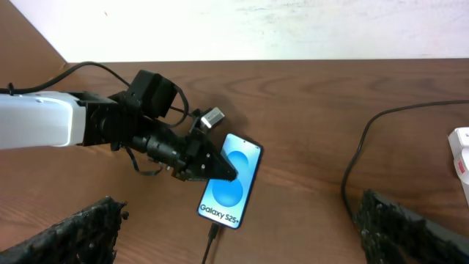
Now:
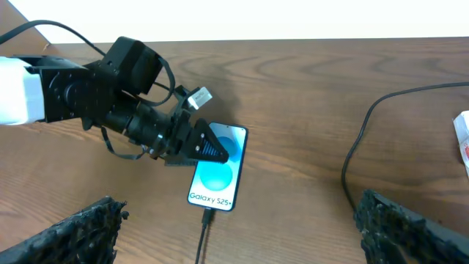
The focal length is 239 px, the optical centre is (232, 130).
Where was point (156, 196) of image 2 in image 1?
[164, 207]
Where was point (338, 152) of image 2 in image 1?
[338, 166]
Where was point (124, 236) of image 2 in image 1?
[131, 246]
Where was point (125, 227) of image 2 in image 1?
[133, 237]
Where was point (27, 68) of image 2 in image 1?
moved
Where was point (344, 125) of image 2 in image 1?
[344, 141]
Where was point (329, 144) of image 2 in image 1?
[329, 159]
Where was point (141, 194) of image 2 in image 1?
[150, 206]
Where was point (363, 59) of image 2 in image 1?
[361, 78]
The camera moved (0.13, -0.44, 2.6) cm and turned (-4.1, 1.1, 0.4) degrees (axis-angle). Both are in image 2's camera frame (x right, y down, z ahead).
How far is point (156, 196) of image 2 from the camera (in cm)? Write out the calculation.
In image 1: (164, 207)
Lens distortion: small
Without the rotation = (164, 207) rotated by (4.1, -1.1, -0.4) degrees = (161, 189)
Shift in y = 189 - 196 = -7 px, too small to triangulate
Estimated depth ≈ 43.0 cm
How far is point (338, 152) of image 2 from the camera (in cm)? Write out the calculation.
In image 1: (338, 166)
Lens distortion: small
Without the rotation = (338, 166) rotated by (4.1, -1.1, -0.4) degrees = (332, 148)
Shift in x = 332 - 338 = -6 px, too small to triangulate
Estimated depth ≈ 39.8 cm
